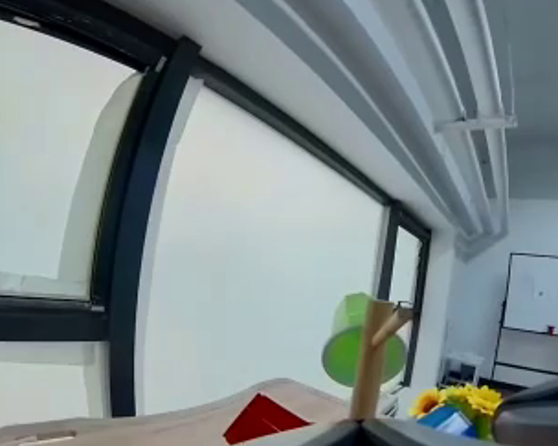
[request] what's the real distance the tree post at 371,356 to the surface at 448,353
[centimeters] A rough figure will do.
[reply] ~340 cm
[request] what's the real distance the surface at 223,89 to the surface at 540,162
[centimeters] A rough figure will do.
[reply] ~361 cm
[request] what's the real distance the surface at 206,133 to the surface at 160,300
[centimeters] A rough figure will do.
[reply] ~62 cm
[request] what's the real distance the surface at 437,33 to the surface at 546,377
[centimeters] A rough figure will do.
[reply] ~344 cm
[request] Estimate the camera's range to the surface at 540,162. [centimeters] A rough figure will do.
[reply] ~247 cm
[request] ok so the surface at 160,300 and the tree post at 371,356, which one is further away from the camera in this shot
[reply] The surface at 160,300
